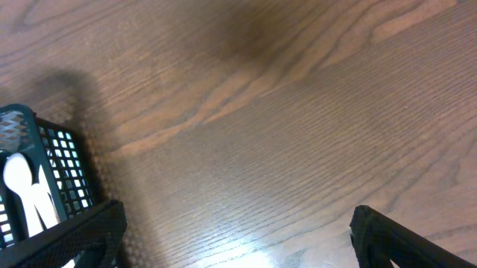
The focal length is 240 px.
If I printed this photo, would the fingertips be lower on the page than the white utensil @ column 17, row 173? yes
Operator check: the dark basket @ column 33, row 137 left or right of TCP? left
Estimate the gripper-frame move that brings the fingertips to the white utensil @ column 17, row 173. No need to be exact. left by 280 mm; down by 103 mm; forward by 182 mm
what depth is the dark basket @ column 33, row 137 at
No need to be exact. 235 mm
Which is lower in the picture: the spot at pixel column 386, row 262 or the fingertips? the spot at pixel column 386, row 262
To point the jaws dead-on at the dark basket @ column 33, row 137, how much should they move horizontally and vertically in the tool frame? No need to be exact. left by 200 mm; down by 30 mm
